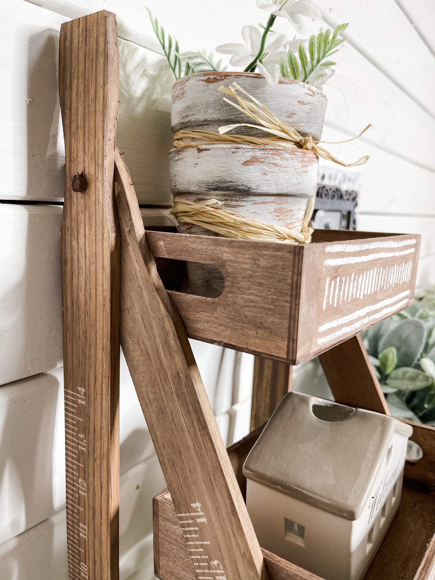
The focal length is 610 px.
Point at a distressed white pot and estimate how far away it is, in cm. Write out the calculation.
Location: (219, 113)
Edge pixels: (173, 99), (326, 105)
Apparent size = sqrt((326 - 173)^2 + (105 - 99)^2) = 153 px
Actual size: about 10.8 cm
Distance from the camera = focal length * actual size / apparent size = 610 * 10.8 / 153 = 43.1 cm
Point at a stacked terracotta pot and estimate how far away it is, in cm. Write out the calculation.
Location: (245, 164)
Edge pixels: (177, 80), (305, 208)
Apparent size = sqrt((305 - 177)^2 + (208 - 80)^2) = 181 px
Actual size: about 12.7 cm
Distance from the camera = focal length * actual size / apparent size = 610 * 12.7 / 181 = 42.8 cm
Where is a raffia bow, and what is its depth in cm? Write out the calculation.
Location: (265, 124)
Edge pixels: (177, 131), (366, 155)
Apparent size = sqrt((366 - 177)^2 + (155 - 131)^2) = 191 px
Actual size: about 13.4 cm
Distance from the camera = focal length * actual size / apparent size = 610 * 13.4 / 191 = 42.8 cm
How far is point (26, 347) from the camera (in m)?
0.44
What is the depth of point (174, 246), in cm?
40.8
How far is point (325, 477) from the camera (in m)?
0.47
